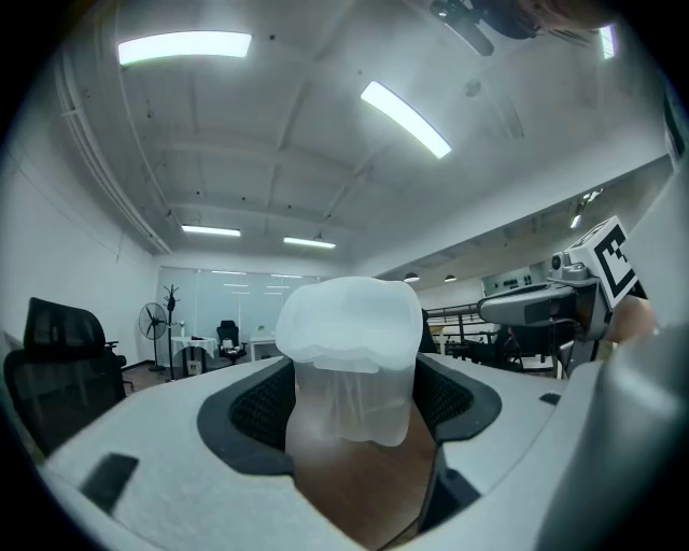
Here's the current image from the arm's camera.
Of the spot at (243,202) and the spot at (293,166), the one with the larger depth is the spot at (243,202).
The scene depth at the spot at (384,128) is 199cm.
Taking depth into account, the spot at (435,179) and the spot at (272,295) are 460cm apart.
In the real scene, the spot at (465,195) and the spot at (243,202) are separated by 445cm, point to point.
The distance separating the spot at (240,321) and the spot at (384,128) is roughly 483cm.
From where the picture was taken, the spot at (465,195) is about 231cm away.
